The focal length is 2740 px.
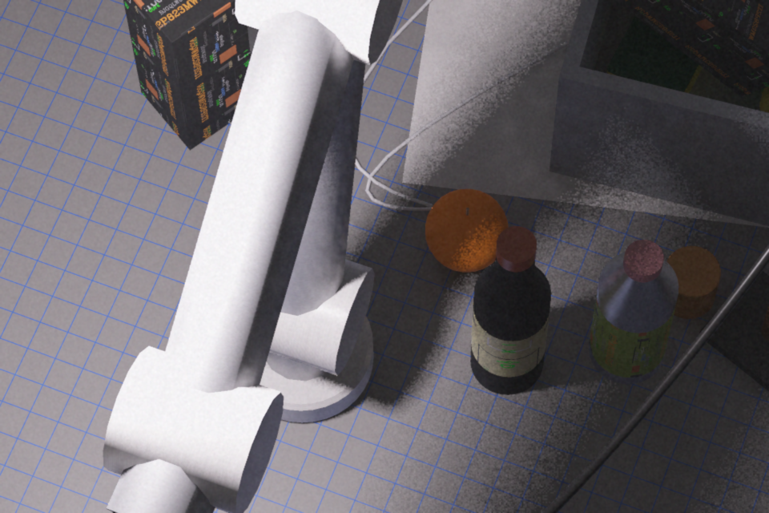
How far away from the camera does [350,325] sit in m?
2.113

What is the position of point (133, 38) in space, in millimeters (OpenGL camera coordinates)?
(-206, 179, -2247)

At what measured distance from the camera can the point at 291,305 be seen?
2083mm

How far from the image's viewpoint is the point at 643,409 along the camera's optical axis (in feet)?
6.579

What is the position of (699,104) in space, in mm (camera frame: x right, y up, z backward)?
(247, 119, -2142)

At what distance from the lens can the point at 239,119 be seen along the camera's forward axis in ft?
5.968

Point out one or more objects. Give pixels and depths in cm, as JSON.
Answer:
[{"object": "bottle", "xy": [510, 316], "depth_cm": 208.9}]

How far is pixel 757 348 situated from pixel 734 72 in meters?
0.225

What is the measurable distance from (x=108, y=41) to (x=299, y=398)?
1.266 ft

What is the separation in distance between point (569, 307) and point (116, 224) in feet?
1.262

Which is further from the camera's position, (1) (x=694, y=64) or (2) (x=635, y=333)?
(1) (x=694, y=64)

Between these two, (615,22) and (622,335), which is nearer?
(622,335)

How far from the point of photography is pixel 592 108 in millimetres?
2185

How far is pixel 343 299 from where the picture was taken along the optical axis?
2.089m

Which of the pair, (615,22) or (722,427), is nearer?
(722,427)

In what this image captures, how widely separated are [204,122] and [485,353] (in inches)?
12.85

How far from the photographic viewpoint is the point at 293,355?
2.114 meters

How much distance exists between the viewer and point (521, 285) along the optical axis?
2061 millimetres
